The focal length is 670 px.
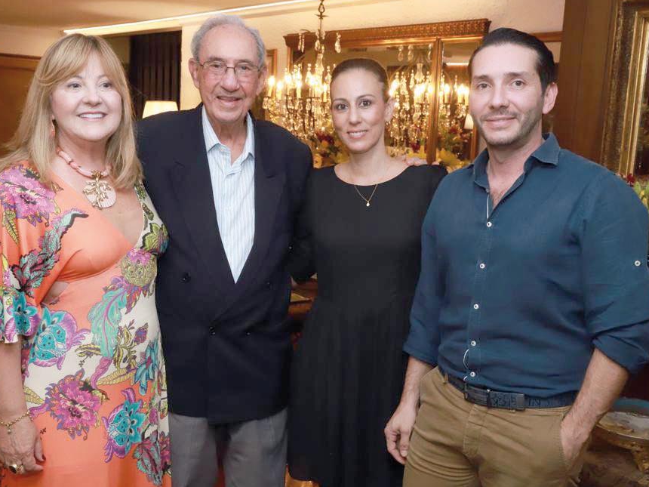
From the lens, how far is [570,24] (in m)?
3.38

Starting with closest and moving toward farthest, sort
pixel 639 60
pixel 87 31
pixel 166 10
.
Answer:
1. pixel 639 60
2. pixel 166 10
3. pixel 87 31

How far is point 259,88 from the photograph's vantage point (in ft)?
6.70

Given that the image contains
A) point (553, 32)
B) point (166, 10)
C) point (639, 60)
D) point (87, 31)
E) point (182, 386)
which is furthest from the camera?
point (87, 31)

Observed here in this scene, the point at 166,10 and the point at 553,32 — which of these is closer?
the point at 553,32

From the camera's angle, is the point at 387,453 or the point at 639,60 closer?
the point at 387,453

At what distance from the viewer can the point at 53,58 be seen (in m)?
1.57

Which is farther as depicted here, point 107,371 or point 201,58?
point 201,58

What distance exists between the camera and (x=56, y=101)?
1.58m

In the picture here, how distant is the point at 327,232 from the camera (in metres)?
1.93

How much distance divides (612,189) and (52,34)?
35.8 feet

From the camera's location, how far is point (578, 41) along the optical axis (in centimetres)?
335

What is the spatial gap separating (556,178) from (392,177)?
1.88 feet

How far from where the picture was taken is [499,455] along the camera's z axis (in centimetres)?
151

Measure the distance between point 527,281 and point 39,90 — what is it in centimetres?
122

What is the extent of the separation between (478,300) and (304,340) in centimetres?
60

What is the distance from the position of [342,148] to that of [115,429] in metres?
3.20

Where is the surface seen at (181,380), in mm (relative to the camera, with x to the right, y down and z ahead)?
(-406, 388, 1884)

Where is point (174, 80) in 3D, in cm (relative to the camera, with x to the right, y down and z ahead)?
(-236, -257, 1042)

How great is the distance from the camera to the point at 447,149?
18.5 ft

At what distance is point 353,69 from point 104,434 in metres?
1.20

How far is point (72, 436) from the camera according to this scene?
61.5 inches

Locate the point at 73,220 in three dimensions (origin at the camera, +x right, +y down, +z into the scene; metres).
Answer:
(-0.59, -0.05, 1.54)
